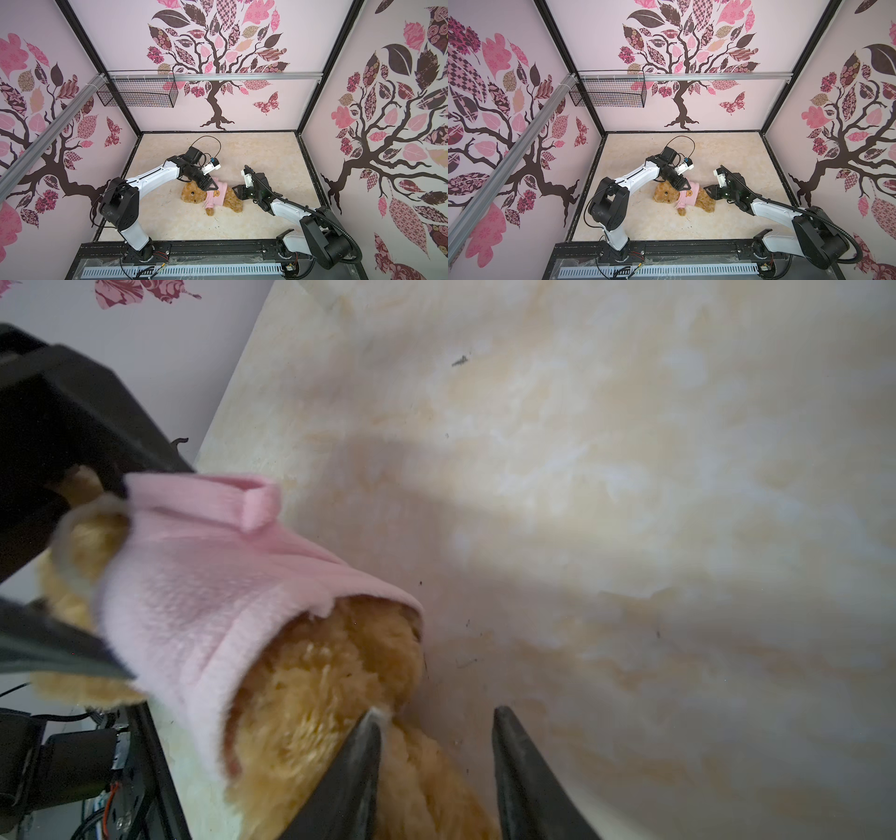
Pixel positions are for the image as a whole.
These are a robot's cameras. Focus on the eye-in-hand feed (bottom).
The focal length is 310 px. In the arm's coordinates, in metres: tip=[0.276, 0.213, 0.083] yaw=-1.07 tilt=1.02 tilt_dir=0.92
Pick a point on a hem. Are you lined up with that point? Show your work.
Hem: at (218, 692)
Where the gripper would land if it went straight down: (514, 713)
Gap right in the picture ≈ -0.043 m
Gap up in the picture ≈ 0.009 m
Picture right, in the arm's axes = (cos(yaw), sin(yaw)) = (cos(-1.07), sin(-1.07)) = (0.480, -0.877)
Picture up, in the arm's axes = (-sin(yaw), cos(yaw)) = (0.877, 0.480)
Move = gap right × picture right + gap up × picture up = -0.043 × (0.480, -0.877) + 0.009 × (0.877, 0.480) = (-0.013, 0.042) m
Target = tip + move = (0.276, 0.213) + (-0.013, 0.042) = (0.263, 0.255) m
Distance to move = √((-0.013)² + 0.042²) = 0.044 m
Lined up (within 0.02 m)? 0.044 ≥ 0.02, so no
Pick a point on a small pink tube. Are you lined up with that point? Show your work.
Small pink tube: at (259, 505)
Where the gripper would land if it went straight down: (514, 713)
Gap right in the picture ≈ -0.058 m
Gap up in the picture ≈ 0.073 m
Picture right, in the arm's axes = (cos(yaw), sin(yaw)) = (cos(-1.07), sin(-1.07)) = (0.480, -0.877)
Picture up, in the arm's axes = (-sin(yaw), cos(yaw)) = (0.877, 0.480)
Move = gap right × picture right + gap up × picture up = -0.058 × (0.480, -0.877) + 0.073 × (0.877, 0.480) = (0.036, 0.086) m
Target = tip + move = (0.276, 0.213) + (0.036, 0.086) = (0.312, 0.299) m
Distance to move = √(0.036² + 0.086²) = 0.093 m
Lined up (within 0.02 m)? 0.093 ≥ 0.02, so no
